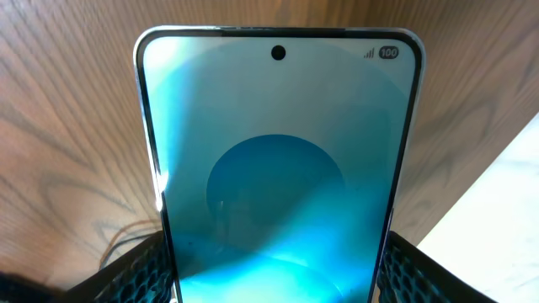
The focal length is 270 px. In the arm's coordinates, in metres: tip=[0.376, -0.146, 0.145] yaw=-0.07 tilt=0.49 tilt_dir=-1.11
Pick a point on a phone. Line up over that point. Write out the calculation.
Phone: pixel (278, 105)
Spot straight below the gripper: (268, 248)
Error right in the picture ~ 0.007 m
Error up in the picture ~ 0.049 m
Picture right, in the arm's axes = (cos(yaw), sin(yaw)) = (cos(-0.07), sin(-0.07)) = (0.998, -0.070)
Picture up, in the arm's axes = (-sin(yaw), cos(yaw)) = (0.070, 0.998)
Move = error right * picture right + error up * picture up = 0.007 * (0.998, -0.070) + 0.049 * (0.070, 0.998) = (0.010, 0.048) m
New position = tip + move = (0.376, -0.146) + (0.010, 0.048) = (0.386, -0.098) m
Distance to move = sqrt(0.010**2 + 0.048**2) = 0.049 m
Lined up before the move (within 0.02 m)? 0.049 >= 0.02, so no
